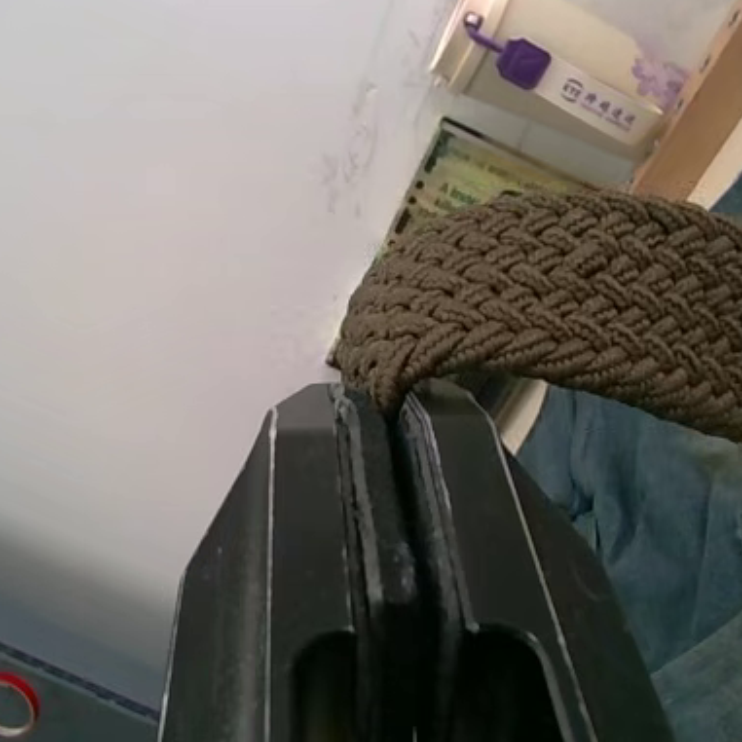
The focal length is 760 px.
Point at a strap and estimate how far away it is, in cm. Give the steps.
Position in the image: (643, 304)
Opposite edges: (644, 410), (672, 204)
Span in pixels = √((672 − 644)² + (410 − 204)²) = 208 px
True span ≈ 2.5 cm
Distance = focal length × true span / span in pixels = 760 × 2.5 / 208 = 9.1 cm
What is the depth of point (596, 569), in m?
0.064
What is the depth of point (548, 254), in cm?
8.7
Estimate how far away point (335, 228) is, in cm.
70.4
